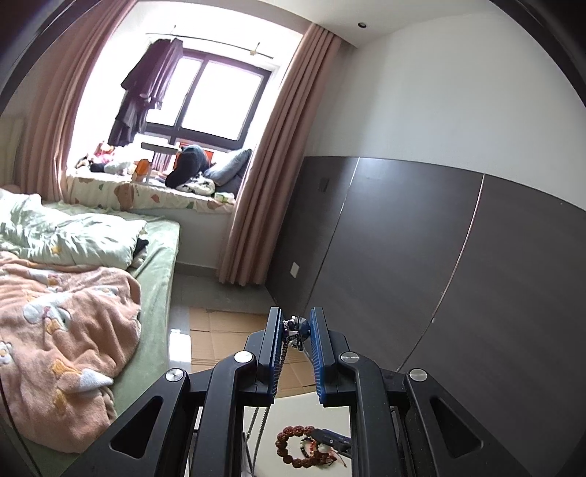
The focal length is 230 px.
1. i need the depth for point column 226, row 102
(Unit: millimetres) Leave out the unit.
2100
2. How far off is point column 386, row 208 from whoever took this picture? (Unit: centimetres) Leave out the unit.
94.9
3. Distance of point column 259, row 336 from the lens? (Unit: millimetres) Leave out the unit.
95
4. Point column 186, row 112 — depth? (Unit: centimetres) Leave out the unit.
195.2
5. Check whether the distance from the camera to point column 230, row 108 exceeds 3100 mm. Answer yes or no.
no
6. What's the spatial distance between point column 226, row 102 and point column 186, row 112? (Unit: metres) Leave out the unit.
0.480
